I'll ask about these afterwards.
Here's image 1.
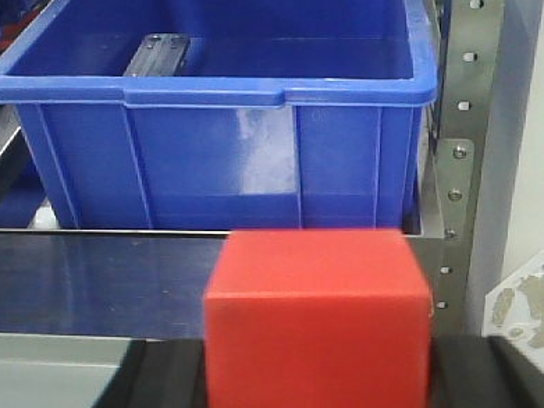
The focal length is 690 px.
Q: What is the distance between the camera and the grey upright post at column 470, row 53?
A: 64.6cm
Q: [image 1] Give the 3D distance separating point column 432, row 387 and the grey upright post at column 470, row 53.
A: 58.8cm
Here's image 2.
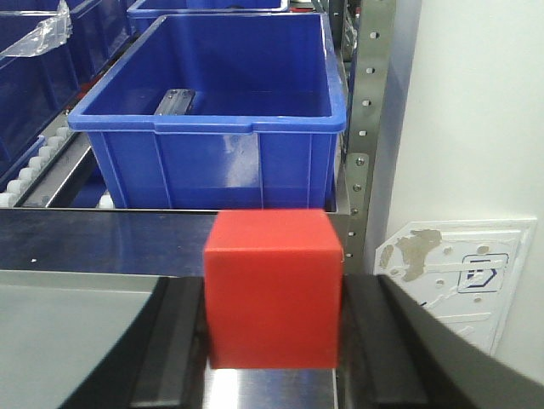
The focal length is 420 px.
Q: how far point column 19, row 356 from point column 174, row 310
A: 36.9cm
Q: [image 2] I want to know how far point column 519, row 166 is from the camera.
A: 78.2cm
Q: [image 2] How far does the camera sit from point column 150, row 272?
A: 48.2cm
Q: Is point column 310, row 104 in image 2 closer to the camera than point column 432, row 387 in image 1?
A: No
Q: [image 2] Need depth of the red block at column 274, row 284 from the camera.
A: 9.9cm
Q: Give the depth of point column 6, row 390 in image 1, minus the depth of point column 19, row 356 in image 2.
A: 6.3cm
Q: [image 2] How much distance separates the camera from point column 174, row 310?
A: 9.6cm
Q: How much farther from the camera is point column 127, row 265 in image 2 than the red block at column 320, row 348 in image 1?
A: 38.8cm
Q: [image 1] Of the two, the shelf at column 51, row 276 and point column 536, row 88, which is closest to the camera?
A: The shelf at column 51, row 276
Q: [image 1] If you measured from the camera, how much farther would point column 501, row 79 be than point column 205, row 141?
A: 27.1cm
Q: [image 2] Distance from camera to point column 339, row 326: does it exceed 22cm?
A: No
